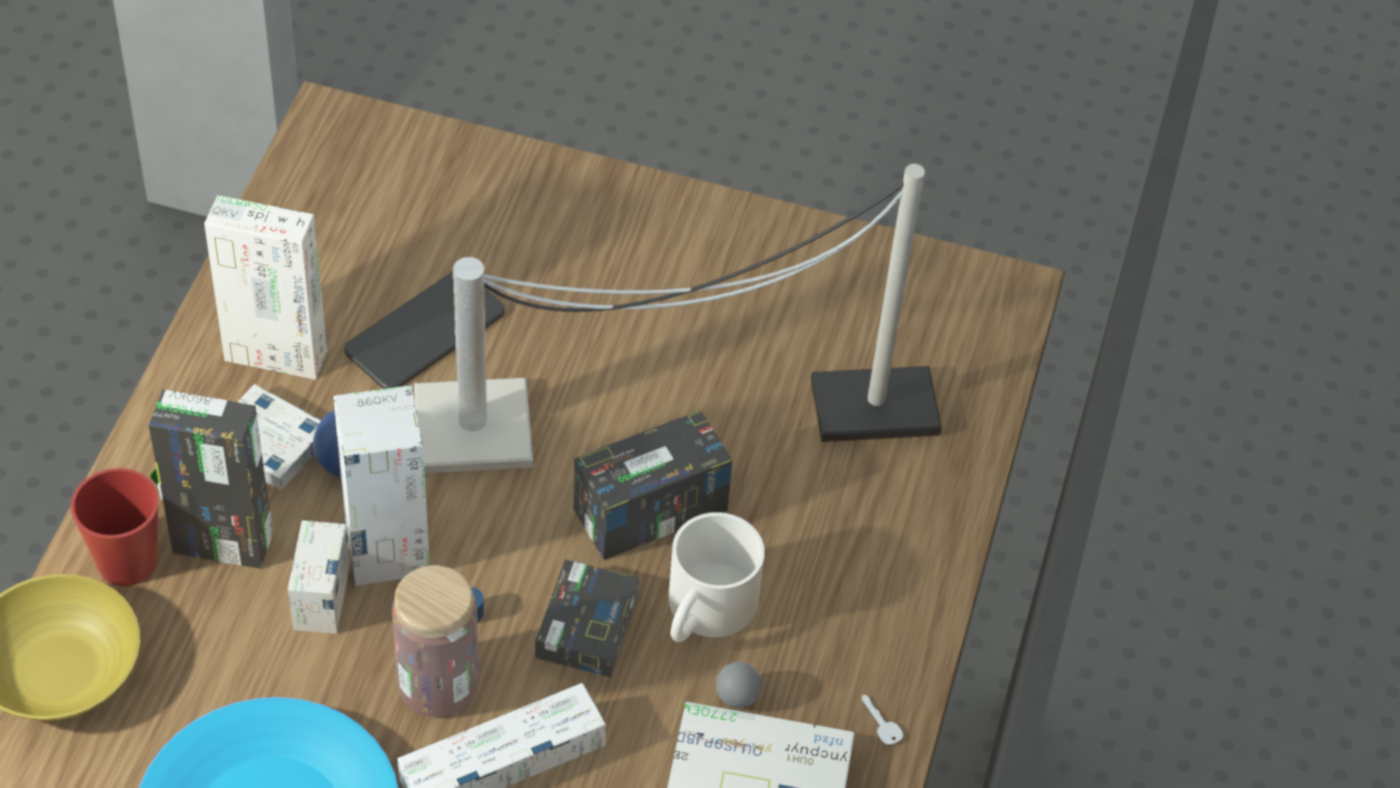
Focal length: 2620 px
> I want to know how far the mug at pixel (715, 576) is from the box at pixel (651, 484). Measure in cm.
around 11 cm
> How far do you reckon point (77, 211) is from point (952, 303) (cm)?
around 156 cm
> How far is the box at pixel (651, 484) from me, looking through this camera (cm)?
around 235 cm
> quick q: the mug at pixel (715, 576) farther from cam than point (1127, 694)? (yes/no)
no
